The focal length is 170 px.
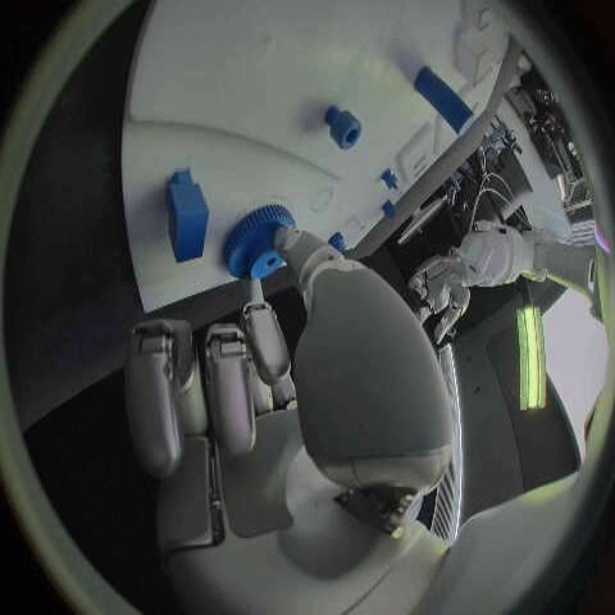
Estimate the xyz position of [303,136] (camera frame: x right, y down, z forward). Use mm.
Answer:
(1, -68, 70)

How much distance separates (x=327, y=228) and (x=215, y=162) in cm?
16.4

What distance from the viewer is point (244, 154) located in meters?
0.07

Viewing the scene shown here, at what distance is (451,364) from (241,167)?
2858mm

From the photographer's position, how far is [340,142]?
0.07 metres

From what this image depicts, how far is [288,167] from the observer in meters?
0.09

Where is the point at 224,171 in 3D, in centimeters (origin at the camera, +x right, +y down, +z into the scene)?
(-3.7, -5.3, 6.9)

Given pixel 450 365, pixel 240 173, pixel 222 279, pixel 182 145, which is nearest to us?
pixel 182 145

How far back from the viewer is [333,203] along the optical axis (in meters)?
0.16

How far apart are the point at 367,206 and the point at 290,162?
180 millimetres

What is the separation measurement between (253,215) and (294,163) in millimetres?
37

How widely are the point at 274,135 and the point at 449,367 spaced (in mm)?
2838

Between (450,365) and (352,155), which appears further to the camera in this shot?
(450,365)

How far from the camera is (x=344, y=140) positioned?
0.06 m

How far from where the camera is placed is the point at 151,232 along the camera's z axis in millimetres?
64

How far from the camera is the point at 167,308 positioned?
0.13 metres

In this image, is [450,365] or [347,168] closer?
[347,168]

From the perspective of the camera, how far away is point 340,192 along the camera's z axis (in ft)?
0.51

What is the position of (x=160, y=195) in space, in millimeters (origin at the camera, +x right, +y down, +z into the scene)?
(-62, -39, 55)

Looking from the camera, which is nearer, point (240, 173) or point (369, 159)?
point (240, 173)

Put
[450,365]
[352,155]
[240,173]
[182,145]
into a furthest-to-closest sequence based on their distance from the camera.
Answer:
1. [450,365]
2. [352,155]
3. [240,173]
4. [182,145]

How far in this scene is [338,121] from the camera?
6.0 centimetres

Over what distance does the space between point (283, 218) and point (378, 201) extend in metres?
0.20
